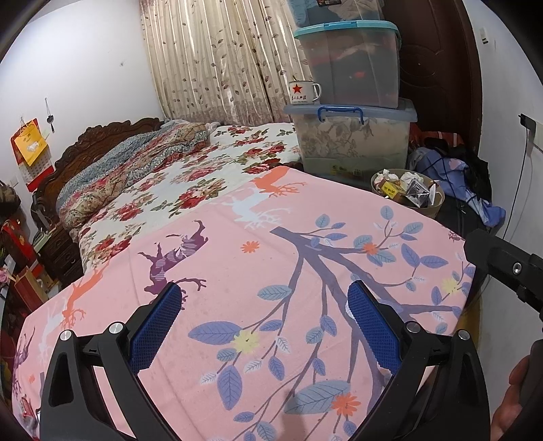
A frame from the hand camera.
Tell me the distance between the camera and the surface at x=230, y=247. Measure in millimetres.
About 383 millimetres
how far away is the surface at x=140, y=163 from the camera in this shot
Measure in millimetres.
About 1341 millimetres
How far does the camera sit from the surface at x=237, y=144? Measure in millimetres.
About 1337 millimetres
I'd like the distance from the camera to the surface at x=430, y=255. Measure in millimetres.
About 263 millimetres
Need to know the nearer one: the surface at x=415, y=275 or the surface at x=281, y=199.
The surface at x=415, y=275
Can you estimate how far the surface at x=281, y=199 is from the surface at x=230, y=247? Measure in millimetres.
About 184 millimetres
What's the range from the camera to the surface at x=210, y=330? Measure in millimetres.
About 246 millimetres
